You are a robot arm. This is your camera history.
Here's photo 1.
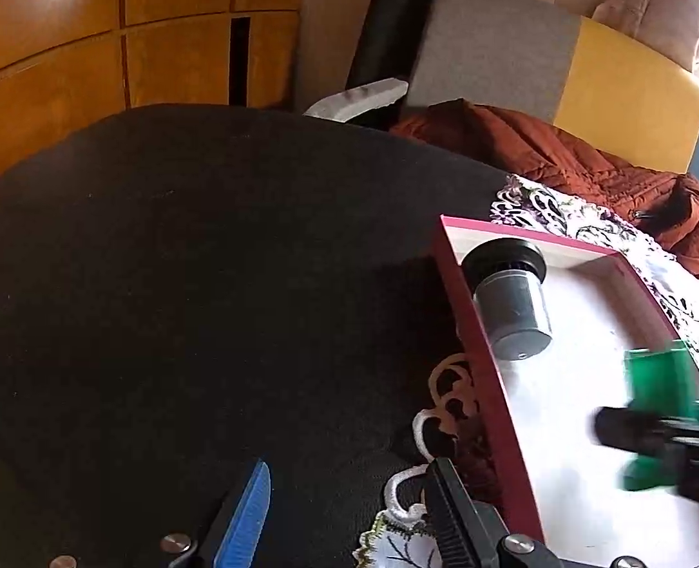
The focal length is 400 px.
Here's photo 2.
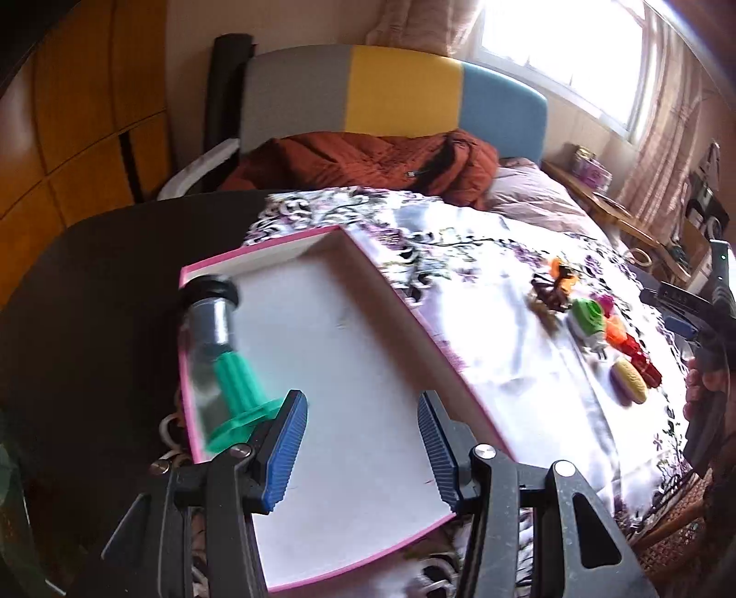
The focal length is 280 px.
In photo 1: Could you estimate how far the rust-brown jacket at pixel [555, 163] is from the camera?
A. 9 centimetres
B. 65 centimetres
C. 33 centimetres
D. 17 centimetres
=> B
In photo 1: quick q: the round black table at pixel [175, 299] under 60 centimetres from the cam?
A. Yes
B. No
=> A
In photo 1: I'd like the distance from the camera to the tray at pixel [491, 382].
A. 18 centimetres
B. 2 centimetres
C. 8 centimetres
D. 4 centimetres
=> A
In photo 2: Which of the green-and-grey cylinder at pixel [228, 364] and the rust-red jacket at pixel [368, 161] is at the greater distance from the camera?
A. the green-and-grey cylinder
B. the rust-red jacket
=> B
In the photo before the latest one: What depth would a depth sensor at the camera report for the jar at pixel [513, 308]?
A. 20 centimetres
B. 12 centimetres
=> A
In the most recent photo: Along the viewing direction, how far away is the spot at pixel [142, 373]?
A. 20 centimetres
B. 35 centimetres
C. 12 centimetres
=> A
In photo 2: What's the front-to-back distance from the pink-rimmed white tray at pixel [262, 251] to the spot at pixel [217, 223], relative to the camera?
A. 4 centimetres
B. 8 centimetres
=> B
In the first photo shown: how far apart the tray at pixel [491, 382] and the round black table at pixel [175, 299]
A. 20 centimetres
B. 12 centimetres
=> A
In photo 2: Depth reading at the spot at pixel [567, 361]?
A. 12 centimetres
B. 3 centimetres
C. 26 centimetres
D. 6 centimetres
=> C
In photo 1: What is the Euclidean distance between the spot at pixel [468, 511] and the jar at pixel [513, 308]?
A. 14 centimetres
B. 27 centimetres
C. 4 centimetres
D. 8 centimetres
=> A
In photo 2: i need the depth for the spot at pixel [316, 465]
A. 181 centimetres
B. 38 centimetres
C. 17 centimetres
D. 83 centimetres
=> C
